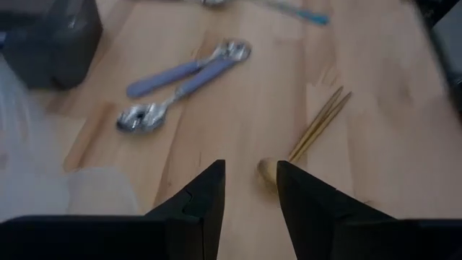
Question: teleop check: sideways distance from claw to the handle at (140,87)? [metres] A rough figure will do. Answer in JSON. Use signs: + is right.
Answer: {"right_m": -0.11}

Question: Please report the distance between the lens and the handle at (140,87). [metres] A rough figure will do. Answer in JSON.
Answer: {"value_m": 0.26}

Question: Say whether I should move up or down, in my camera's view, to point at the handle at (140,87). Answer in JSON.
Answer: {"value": "up"}

